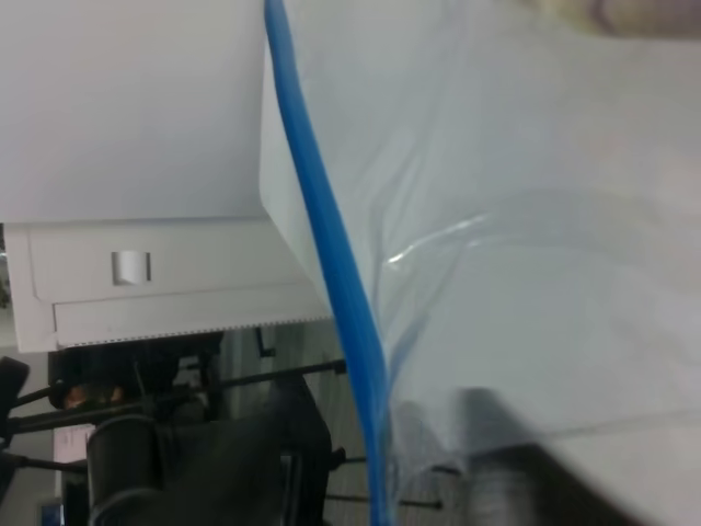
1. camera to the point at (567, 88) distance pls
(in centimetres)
29.7 cm
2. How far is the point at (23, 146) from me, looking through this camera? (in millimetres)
731 mm
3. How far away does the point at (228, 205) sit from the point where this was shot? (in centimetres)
88.8 cm
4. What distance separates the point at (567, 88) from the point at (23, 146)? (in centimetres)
63.0 cm
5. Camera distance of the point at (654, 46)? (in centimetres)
25.3 cm
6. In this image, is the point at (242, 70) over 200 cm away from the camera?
no
